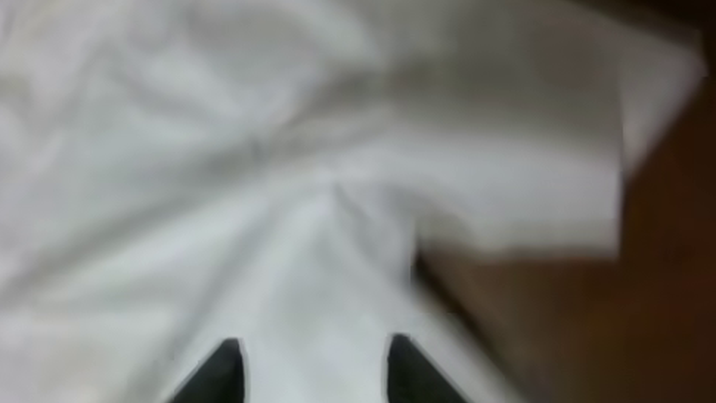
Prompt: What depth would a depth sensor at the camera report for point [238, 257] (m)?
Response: about 0.232 metres

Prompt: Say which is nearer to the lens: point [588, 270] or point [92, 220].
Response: point [588, 270]

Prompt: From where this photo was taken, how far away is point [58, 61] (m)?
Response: about 0.243 metres

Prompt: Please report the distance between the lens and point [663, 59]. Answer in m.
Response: about 0.175 metres

